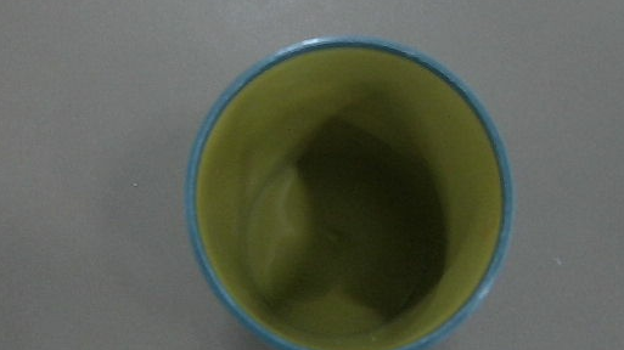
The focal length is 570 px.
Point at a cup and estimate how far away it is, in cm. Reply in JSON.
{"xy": [349, 201], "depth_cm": 23.1}
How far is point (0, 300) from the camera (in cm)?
22.0
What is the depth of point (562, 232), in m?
0.233
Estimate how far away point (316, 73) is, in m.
0.167
